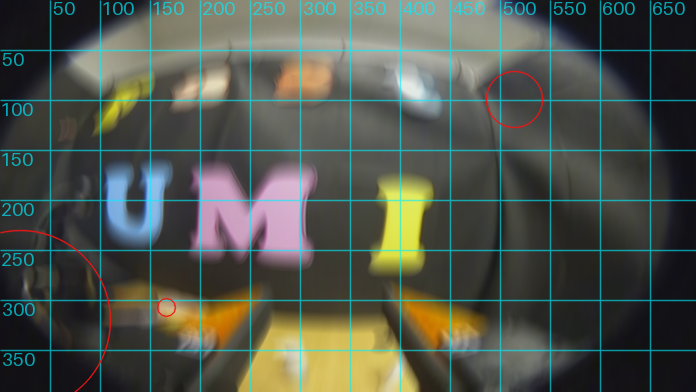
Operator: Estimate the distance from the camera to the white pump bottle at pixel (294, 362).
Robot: 265 mm.
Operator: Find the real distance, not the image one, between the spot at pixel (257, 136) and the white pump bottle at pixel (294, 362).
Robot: 644 mm.
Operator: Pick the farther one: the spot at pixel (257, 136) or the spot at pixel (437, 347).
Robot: The spot at pixel (257, 136).
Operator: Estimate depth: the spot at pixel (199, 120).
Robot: 554 mm.
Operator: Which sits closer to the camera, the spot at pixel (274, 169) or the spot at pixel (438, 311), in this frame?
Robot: The spot at pixel (438, 311).
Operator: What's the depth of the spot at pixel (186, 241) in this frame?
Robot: 520 mm.
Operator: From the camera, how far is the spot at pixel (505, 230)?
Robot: 584 mm.
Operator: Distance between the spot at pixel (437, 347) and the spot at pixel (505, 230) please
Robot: 735 mm.
